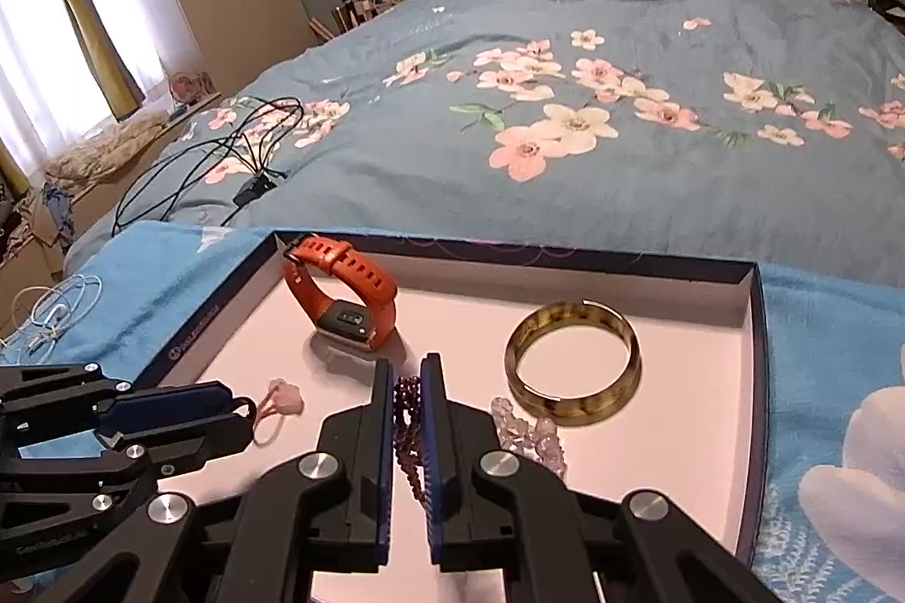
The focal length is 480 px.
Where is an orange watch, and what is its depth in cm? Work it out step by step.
Pixel: (358, 326)
Endpoints: (286, 248), (391, 332)
Span in pixels = √((391 - 286)² + (332 - 248)²) = 134 px
Actual span ≈ 6.8 cm
Depth = focal length × actual span / span in pixels = 480 × 6.8 / 134 = 24.4 cm
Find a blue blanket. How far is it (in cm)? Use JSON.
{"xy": [655, 88], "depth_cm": 58.2}
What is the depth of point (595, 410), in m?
0.182
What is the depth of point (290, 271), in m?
0.263
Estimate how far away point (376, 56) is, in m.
1.055
